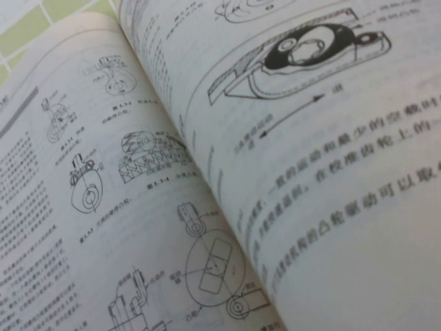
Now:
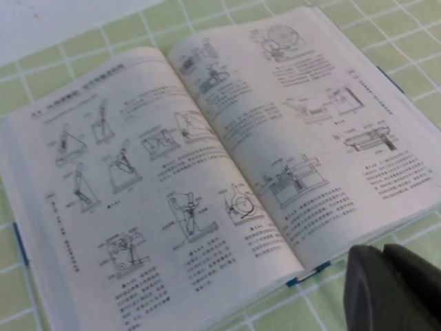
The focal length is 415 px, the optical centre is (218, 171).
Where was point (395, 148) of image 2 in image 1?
out of view
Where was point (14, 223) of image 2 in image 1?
out of view
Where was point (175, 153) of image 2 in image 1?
[111, 181]
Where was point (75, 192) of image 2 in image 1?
out of view
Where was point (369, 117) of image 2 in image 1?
out of view
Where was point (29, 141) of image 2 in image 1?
out of view
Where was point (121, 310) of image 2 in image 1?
out of view
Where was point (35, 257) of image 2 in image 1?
out of view
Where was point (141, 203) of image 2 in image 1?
[64, 273]
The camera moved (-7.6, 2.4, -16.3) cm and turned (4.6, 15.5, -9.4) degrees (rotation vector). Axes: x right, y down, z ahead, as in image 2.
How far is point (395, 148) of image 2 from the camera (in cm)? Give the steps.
In image 1: out of view, so can't triangulate
Depth by eye ~ 38.7 cm
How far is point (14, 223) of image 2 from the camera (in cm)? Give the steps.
In image 1: out of view, so can't triangulate
Depth by eye ~ 35.9 cm
